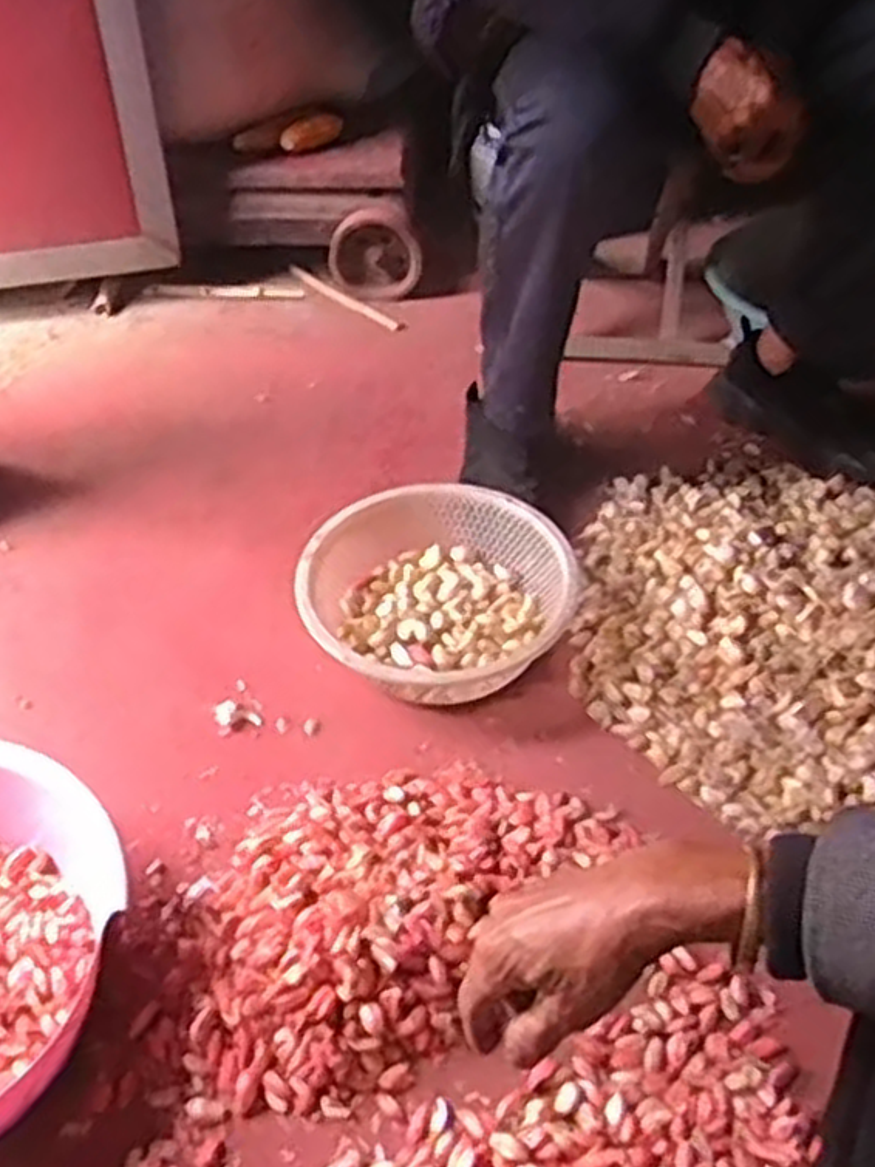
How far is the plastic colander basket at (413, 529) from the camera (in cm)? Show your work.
Edges: (292, 595), (581, 595)
Real span ≈ 30.6 cm
Span in the image = 581 - 292 = 289 px
Focal length ≈ 1090 px
Distance from the camera = focal length · real span / span in the image = 1090 · 30.6 / 289 = 115.4 cm
